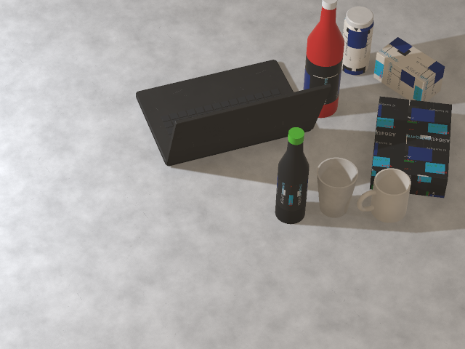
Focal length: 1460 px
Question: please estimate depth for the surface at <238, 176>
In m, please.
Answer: Approximately 2.97m

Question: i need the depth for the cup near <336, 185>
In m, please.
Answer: Approximately 2.91m

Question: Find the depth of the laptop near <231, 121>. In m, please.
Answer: Approximately 2.87m

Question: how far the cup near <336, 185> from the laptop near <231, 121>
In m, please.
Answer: Approximately 0.25m

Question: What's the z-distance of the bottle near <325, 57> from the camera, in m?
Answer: Approximately 2.95m

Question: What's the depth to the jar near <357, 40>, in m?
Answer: Approximately 3.09m

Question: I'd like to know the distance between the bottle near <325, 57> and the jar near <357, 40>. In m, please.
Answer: Approximately 0.16m

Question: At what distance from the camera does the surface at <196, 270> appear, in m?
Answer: Approximately 2.80m

